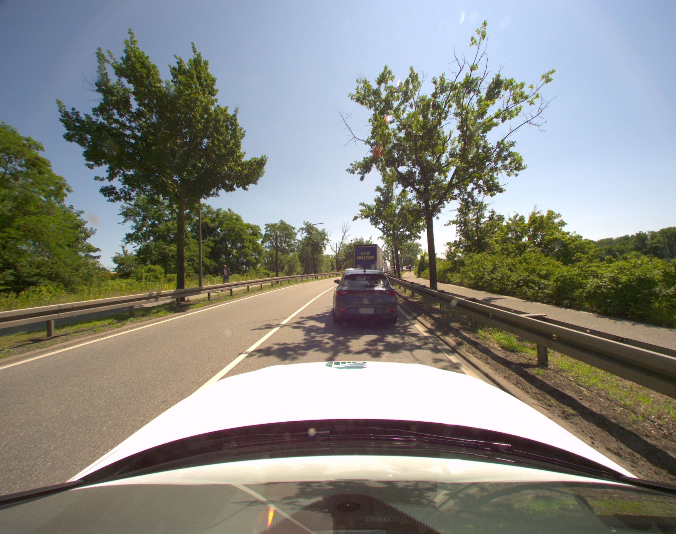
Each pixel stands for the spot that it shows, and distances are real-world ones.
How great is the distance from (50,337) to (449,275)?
59.2 ft

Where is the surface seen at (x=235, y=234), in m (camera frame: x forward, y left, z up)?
(38.05, 16.10, 4.61)

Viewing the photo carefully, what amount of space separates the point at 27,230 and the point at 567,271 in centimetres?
2720

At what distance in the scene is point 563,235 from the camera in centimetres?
1202

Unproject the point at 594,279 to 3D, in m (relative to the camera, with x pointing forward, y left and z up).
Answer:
(6.46, -6.43, -0.35)

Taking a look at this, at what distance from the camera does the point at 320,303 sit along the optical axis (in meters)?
10.6

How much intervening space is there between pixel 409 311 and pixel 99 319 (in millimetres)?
9500

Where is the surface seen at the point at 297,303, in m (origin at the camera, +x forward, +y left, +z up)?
(10.66, 1.91, -1.57)

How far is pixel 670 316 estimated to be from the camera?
502 centimetres

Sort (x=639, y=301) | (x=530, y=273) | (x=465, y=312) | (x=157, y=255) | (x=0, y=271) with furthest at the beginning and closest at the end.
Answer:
(x=157, y=255)
(x=0, y=271)
(x=530, y=273)
(x=639, y=301)
(x=465, y=312)

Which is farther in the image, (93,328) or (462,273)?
(462,273)

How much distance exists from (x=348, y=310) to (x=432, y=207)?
23.3 ft

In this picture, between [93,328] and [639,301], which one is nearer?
[639,301]

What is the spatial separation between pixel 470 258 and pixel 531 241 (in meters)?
4.36

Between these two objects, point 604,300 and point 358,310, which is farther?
point 604,300

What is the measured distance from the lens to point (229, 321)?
7143 millimetres

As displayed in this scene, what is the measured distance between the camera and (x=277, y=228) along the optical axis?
57961 millimetres

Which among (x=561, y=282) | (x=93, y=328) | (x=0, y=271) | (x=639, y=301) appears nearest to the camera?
(x=639, y=301)

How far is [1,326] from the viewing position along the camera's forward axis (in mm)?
4549

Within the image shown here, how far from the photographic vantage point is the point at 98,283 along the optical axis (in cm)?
1883

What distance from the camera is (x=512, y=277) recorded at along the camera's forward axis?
1024cm

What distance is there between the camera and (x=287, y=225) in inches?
2303

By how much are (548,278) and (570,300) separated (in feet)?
7.55
